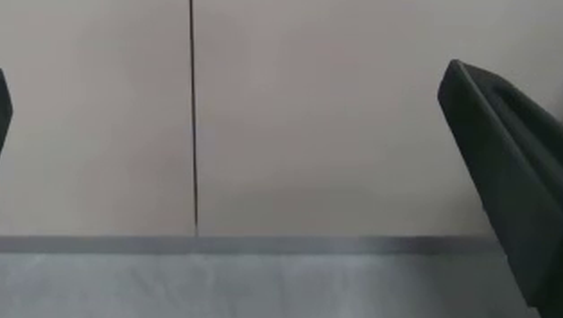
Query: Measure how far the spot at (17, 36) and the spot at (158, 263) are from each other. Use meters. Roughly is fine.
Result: 0.42 meters
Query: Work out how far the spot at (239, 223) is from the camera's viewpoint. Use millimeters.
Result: 744 millimeters
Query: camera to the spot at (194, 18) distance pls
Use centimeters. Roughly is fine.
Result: 52 centimeters
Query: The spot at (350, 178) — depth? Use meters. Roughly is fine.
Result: 0.71 meters
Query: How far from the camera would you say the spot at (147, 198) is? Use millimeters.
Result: 689 millimeters
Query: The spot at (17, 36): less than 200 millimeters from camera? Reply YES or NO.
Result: NO
